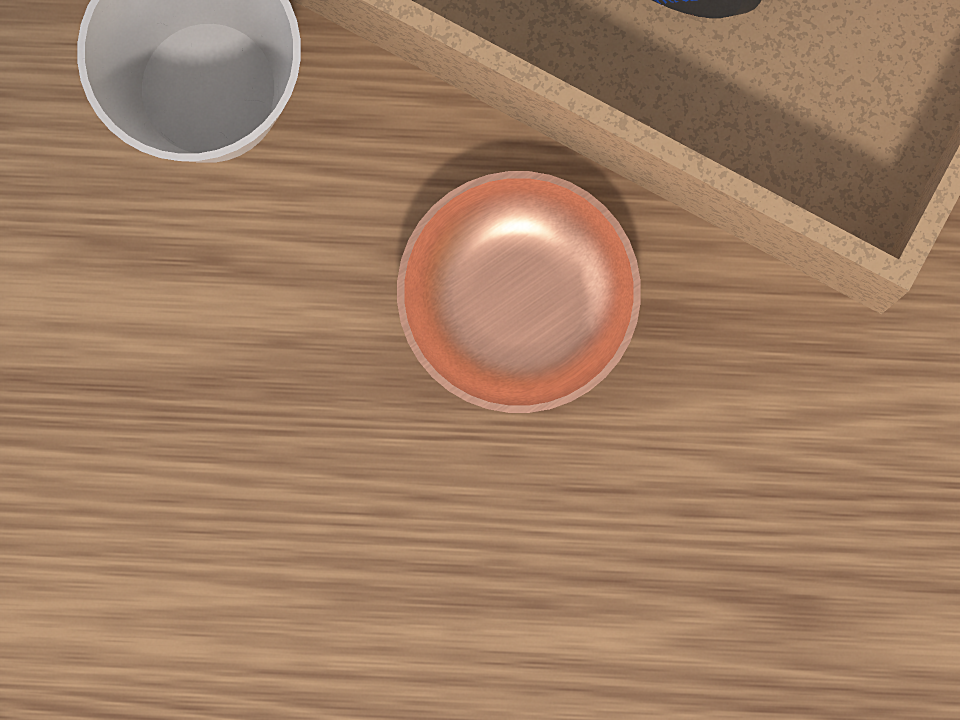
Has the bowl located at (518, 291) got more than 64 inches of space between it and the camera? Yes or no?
No
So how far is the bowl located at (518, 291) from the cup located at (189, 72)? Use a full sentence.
The segment joining the bowl located at (518, 291) and the cup located at (189, 72) has a length of 6.6 inches.
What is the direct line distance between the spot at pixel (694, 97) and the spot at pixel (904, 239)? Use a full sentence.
A straight line from the spot at pixel (694, 97) to the spot at pixel (904, 239) would be 4.5 inches long.
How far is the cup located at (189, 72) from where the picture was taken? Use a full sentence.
The camera is separated from the cup located at (189, 72) by 45.1 inches.
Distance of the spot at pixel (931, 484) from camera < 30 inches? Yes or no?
No
